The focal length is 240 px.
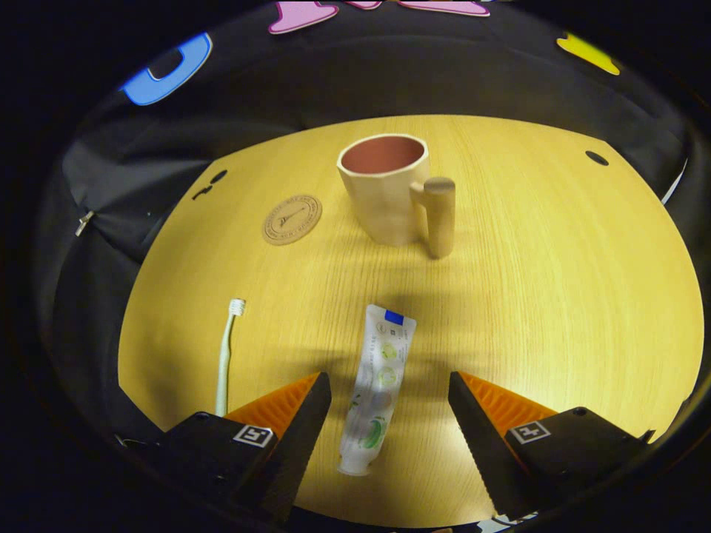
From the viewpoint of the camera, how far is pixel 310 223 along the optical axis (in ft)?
0.98

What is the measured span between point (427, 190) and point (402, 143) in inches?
3.77

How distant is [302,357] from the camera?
0.684ft

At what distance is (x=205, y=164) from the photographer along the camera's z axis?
0.61 meters

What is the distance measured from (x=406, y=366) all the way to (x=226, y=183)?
1.820 feet

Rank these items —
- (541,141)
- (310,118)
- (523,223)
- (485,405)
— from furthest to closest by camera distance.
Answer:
(310,118) > (541,141) > (523,223) > (485,405)

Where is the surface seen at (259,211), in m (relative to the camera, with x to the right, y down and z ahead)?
(-0.155, -0.100, 0.354)

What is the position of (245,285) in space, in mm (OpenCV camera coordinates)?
(-139, 26, 278)

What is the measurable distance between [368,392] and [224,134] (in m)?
0.72

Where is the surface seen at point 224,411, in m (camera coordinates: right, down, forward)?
(-0.155, 0.179, 0.190)

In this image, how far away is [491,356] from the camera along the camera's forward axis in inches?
6.28

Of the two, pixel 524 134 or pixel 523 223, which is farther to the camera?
pixel 524 134

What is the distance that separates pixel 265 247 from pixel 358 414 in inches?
9.77

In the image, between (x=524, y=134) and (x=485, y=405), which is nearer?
(x=485, y=405)

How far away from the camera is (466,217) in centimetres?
23.8

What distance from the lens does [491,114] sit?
35.1 centimetres

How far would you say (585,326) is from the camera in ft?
0.45

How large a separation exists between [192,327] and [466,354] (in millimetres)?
339

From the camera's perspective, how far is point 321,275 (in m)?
0.25

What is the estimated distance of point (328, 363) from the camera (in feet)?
0.65

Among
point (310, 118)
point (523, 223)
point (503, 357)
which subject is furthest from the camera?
point (310, 118)

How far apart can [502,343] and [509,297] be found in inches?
1.94

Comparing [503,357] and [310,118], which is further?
[310,118]
